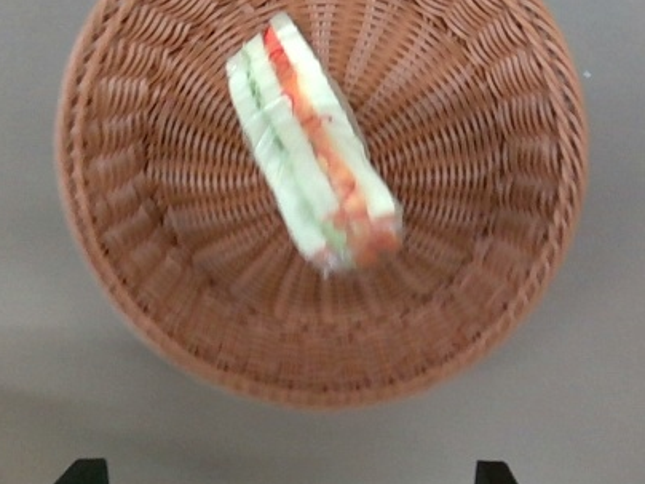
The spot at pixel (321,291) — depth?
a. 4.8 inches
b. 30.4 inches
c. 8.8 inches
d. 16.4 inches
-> d
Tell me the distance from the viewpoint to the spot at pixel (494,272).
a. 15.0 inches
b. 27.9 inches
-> a
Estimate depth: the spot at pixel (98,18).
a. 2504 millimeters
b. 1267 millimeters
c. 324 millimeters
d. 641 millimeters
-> c
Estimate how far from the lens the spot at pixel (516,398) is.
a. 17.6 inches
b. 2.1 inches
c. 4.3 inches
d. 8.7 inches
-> a
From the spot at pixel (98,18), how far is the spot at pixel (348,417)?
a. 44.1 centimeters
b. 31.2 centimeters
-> b
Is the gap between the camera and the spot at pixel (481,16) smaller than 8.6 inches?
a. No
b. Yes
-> a
